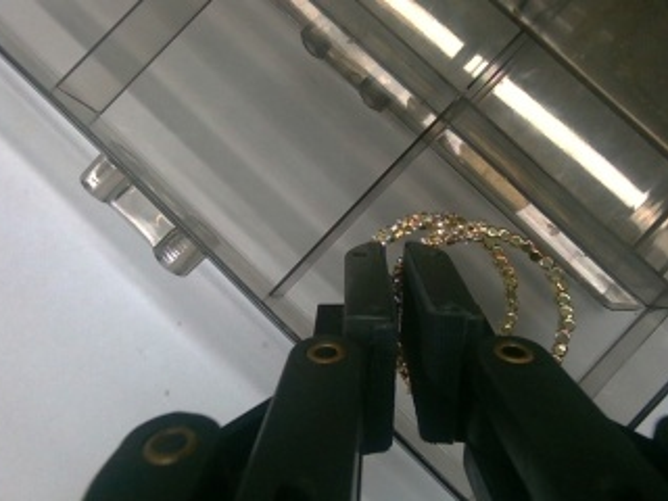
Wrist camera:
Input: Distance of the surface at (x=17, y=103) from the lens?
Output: 15.8 cm
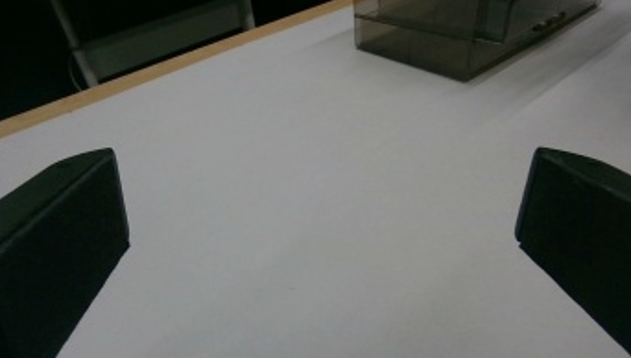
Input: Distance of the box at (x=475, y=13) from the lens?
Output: 30.9 cm
